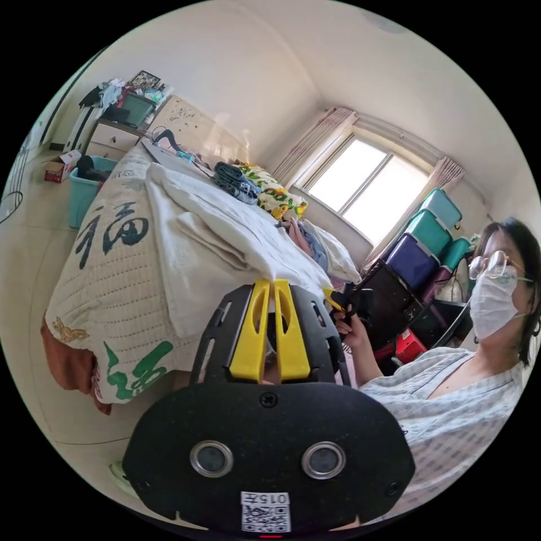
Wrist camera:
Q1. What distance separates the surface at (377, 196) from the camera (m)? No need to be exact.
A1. About 2.09 m

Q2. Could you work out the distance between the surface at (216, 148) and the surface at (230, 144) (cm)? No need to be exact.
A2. About 29 cm

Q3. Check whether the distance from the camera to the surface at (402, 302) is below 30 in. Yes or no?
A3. No

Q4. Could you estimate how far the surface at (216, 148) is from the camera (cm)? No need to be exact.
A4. About 202 cm

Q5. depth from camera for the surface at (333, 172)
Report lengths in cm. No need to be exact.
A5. About 250 cm

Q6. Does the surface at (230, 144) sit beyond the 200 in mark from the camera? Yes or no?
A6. No

